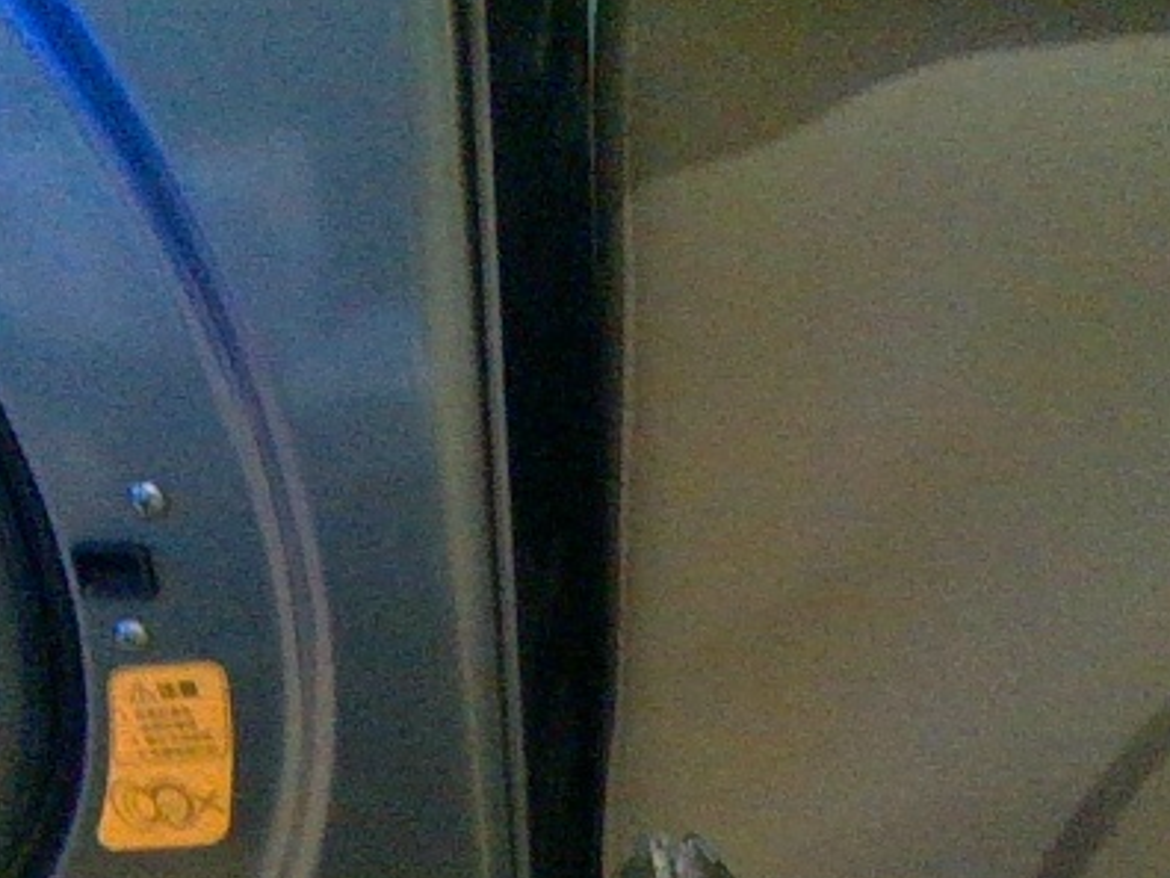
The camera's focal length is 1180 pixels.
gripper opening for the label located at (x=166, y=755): 1.4 inches.
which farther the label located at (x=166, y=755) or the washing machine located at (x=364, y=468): The label.
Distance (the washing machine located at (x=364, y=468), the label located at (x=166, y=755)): 4.1 inches.
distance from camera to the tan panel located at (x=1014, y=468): 10.4 inches.
